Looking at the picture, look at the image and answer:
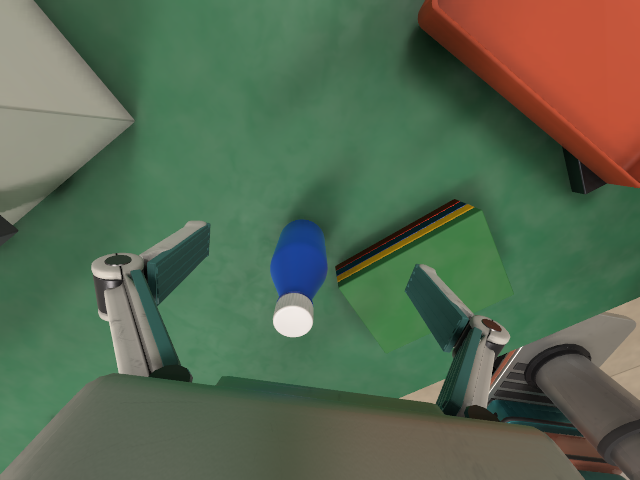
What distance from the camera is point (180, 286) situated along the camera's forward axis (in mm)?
349

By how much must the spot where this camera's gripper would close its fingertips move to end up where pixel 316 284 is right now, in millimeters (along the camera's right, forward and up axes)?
(1, 45, -27)

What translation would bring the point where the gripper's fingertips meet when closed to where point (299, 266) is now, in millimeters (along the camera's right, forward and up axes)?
(-14, 43, -10)

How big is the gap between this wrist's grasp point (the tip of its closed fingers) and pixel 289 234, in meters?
0.10

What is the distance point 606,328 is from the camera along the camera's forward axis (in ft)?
2.33

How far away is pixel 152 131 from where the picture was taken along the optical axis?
0.27 m

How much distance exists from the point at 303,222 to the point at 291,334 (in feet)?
0.49

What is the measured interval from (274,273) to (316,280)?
0.135ft

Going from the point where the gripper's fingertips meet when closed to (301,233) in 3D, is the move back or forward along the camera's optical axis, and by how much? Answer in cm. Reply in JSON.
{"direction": "forward", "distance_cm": 9.1}

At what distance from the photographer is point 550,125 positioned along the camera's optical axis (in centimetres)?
24.4

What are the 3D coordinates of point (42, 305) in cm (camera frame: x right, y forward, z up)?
(-40.9, 35.5, -9.7)

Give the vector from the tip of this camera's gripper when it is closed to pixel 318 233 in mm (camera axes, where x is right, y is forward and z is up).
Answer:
(2, 115, 21)

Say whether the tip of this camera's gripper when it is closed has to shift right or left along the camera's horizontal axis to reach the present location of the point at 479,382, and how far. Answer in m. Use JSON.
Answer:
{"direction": "right", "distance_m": 0.065}

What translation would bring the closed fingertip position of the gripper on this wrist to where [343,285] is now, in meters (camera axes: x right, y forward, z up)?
(0.032, 0.117, -0.041)

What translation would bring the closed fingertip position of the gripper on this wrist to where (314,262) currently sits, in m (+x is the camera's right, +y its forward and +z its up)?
(-0.001, 0.055, -0.008)

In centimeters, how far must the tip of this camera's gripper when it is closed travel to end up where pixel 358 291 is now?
14.0

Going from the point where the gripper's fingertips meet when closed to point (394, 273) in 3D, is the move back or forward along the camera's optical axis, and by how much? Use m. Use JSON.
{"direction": "forward", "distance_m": 0.112}

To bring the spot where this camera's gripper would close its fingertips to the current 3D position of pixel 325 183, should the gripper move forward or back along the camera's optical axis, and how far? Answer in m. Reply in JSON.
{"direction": "forward", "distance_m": 0.125}

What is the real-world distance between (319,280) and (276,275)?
0.04m

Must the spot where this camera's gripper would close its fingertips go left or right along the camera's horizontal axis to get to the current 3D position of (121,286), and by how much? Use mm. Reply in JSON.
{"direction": "left", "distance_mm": 75}
